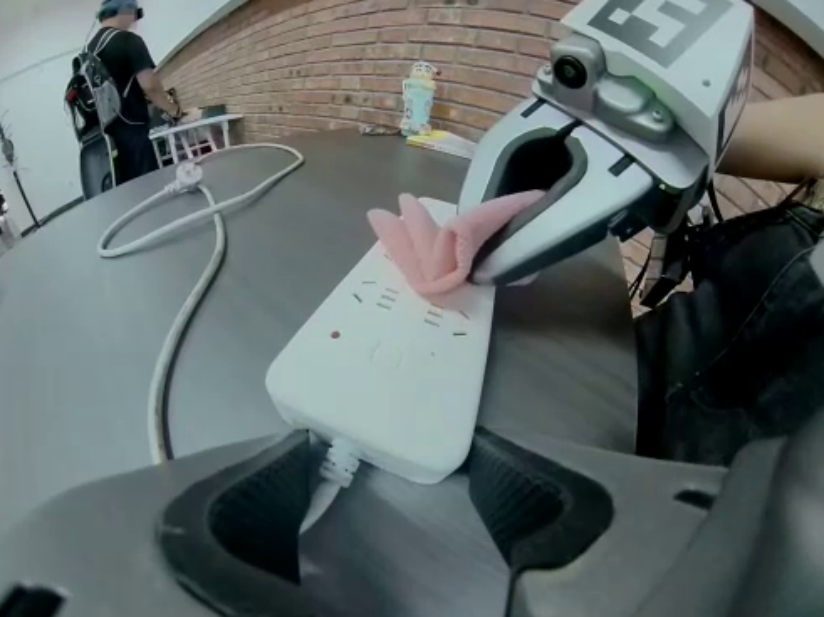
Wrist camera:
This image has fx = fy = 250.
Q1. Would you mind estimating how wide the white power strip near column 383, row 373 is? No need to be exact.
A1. 8 centimeters

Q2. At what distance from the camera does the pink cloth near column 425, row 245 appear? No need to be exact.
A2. 14 centimeters

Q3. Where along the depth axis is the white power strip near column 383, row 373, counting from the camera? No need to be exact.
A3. 10 centimeters

